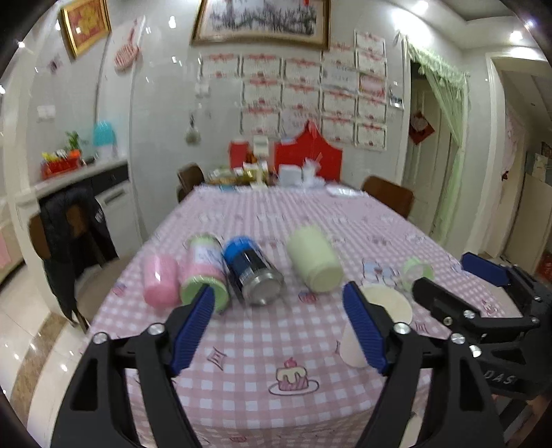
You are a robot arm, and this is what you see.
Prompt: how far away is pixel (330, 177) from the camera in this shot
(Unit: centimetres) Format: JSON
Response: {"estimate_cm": 128}

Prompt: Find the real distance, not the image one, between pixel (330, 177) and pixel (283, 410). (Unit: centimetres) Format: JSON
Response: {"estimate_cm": 128}

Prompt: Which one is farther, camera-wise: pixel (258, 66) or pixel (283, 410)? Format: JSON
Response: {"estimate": "pixel (258, 66)"}

